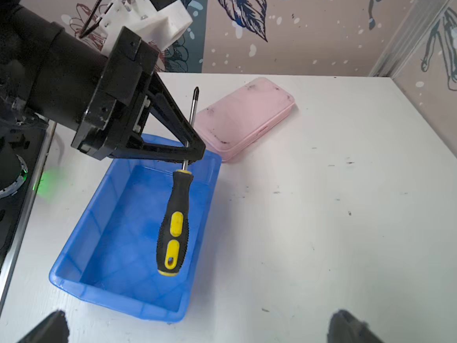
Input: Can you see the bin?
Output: yep
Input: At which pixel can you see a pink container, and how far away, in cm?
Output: (244, 119), 44.4 cm
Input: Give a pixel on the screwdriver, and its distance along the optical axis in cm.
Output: (175, 221), 22.0 cm
